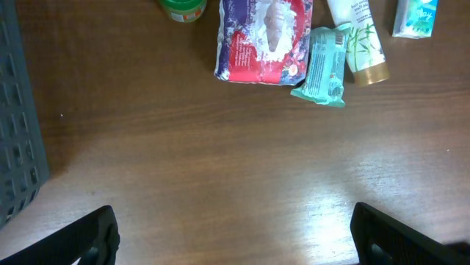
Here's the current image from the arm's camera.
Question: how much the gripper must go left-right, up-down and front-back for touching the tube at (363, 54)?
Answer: 19.0 cm right / 2.1 cm up / 30.0 cm forward

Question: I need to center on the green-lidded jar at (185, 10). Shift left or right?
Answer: Left

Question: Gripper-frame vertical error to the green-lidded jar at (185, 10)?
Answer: 7.9 cm up

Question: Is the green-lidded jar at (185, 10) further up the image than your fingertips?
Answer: Yes

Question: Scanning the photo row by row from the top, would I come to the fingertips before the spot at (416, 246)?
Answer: Yes

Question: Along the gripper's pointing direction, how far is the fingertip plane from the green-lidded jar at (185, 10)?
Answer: Approx. 25.7 cm

